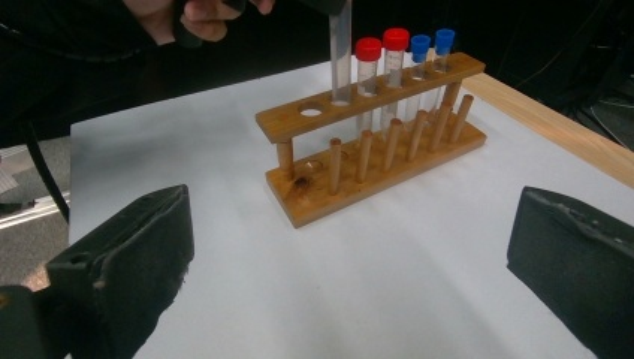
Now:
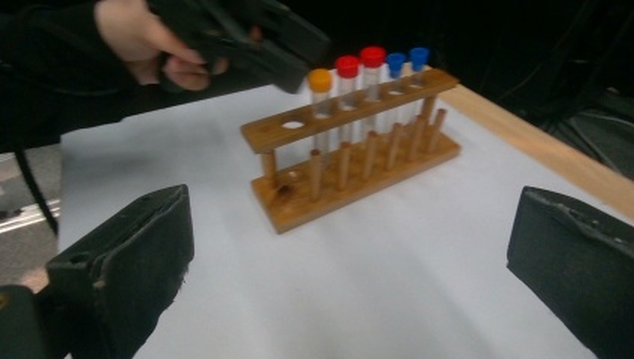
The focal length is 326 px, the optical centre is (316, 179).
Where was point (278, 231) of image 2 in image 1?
[295, 225]
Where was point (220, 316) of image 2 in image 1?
[237, 314]
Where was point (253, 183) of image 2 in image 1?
[268, 174]
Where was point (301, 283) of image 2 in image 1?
[321, 280]
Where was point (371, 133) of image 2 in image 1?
[394, 121]
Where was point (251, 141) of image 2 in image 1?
[267, 130]
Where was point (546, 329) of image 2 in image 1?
hidden
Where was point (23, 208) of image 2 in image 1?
[37, 200]
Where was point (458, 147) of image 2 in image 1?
[483, 136]
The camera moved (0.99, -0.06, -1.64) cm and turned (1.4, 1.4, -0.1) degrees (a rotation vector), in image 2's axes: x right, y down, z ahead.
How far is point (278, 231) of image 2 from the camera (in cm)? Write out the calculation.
Same point in image 1: (295, 225)
Lens distortion: small
With the camera's turn undone = (295, 225) rotated by (-1.4, -1.4, 0.1) degrees = (287, 233)
Disparity in x = 287 - 278 = 9 px, too small to triangulate
Depth ≈ 30.4 cm
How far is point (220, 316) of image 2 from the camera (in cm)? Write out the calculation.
Same point in image 1: (237, 314)
Lens distortion: small
With the camera's turn undone = (237, 314) rotated by (-1.4, -1.4, 0.1) degrees = (227, 324)
Disparity in y = 324 - 316 = 8 px, too small to triangulate
Depth ≈ 25.1 cm
